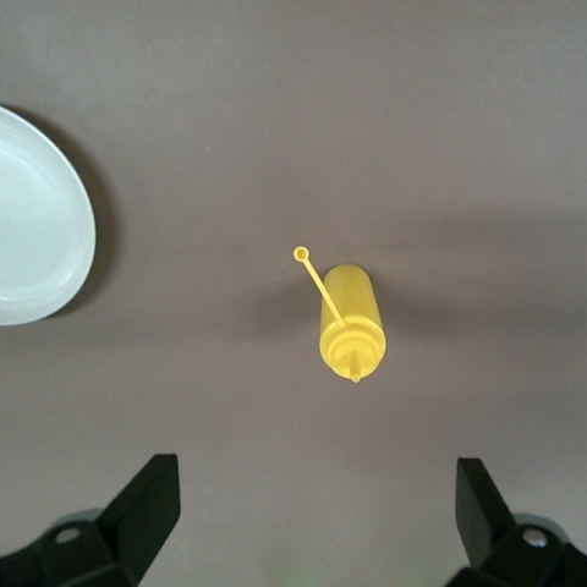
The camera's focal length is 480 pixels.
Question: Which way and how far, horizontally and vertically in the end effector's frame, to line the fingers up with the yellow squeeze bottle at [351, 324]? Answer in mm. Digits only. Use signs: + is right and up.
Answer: [12, 20]

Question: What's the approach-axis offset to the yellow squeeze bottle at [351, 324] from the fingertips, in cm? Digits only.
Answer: 17.0

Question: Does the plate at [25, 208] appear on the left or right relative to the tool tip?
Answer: left

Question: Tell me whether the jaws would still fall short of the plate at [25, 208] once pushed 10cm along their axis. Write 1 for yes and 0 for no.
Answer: 1

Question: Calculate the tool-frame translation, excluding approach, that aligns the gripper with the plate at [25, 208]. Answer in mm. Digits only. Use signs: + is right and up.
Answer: [-283, 108]

